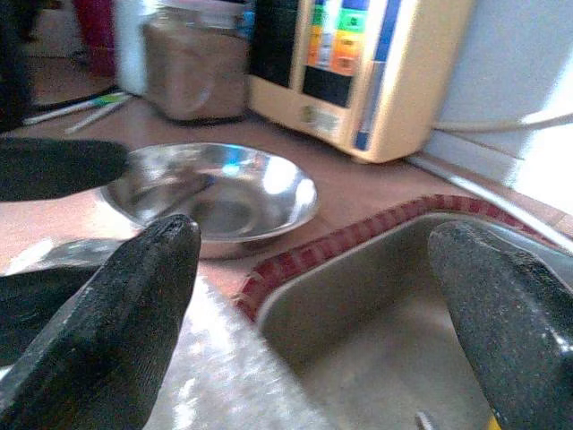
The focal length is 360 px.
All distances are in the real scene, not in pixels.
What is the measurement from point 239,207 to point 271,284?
85 millimetres

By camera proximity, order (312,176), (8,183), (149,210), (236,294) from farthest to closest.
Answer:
(312,176) > (149,210) > (236,294) > (8,183)

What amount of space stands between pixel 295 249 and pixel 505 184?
0.31 meters

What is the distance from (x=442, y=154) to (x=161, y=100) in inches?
14.51

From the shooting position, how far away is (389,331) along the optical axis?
0.39 m

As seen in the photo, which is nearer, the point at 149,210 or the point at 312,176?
the point at 149,210

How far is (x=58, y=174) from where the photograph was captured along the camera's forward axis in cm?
13.3

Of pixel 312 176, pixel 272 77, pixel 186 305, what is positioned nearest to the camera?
pixel 186 305

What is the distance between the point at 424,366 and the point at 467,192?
0.631 feet

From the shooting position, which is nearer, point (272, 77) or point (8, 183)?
point (8, 183)

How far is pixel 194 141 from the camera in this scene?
0.41 meters

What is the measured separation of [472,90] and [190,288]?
1.489 ft

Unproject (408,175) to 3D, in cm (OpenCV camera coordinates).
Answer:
(14.2, -4.0, 40.9)

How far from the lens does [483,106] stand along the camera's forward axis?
42.6 cm

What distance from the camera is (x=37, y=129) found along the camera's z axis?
15.11 inches

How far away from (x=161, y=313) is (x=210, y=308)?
9.6cm

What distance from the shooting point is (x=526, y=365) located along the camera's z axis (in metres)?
0.06

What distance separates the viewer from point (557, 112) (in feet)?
1.21

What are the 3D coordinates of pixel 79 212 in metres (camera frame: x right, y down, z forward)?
(-0.154, 0.002, 0.267)

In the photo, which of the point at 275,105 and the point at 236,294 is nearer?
the point at 236,294

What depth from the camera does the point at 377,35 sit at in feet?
1.08

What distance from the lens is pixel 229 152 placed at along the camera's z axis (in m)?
0.32

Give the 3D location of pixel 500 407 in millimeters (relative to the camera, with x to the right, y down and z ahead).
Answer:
(43, 39, 70)
